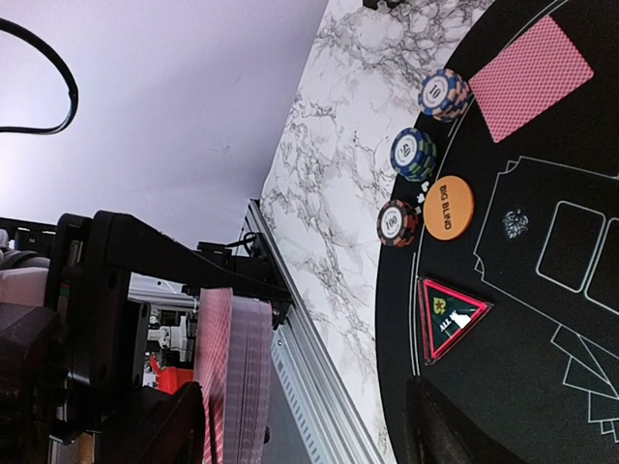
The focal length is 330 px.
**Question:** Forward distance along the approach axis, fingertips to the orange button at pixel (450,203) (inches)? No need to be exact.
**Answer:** around 6 in

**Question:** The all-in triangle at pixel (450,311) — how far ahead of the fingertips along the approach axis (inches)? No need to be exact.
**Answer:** around 4 in

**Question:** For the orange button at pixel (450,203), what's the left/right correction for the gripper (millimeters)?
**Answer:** 110 mm to the right

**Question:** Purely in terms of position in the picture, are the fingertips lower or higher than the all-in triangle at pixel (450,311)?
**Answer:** lower

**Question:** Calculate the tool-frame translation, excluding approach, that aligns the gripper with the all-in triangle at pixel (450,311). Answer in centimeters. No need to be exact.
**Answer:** 10 cm to the right; 6 cm down

